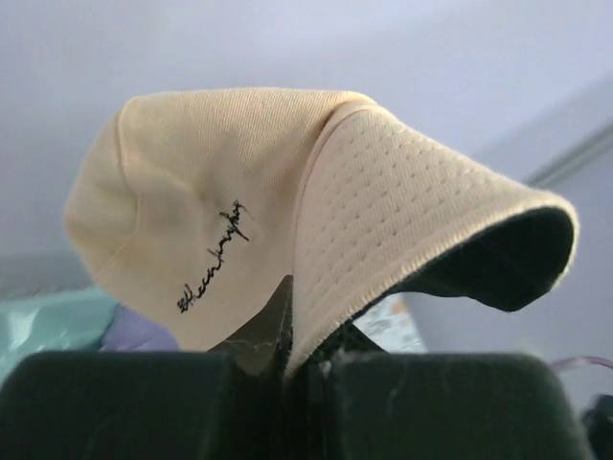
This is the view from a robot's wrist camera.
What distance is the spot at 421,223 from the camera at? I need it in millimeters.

The spot at 421,223 sits about 81 millimeters away.

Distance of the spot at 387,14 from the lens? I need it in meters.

Roughly 0.327 meters from the viewpoint.

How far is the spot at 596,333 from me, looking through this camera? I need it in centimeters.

It's 67.8 centimeters away.

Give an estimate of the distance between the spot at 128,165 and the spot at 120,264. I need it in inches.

Just about 2.2 inches.

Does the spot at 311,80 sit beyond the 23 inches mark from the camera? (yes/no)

No

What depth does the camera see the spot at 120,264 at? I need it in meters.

That's 0.194 meters.

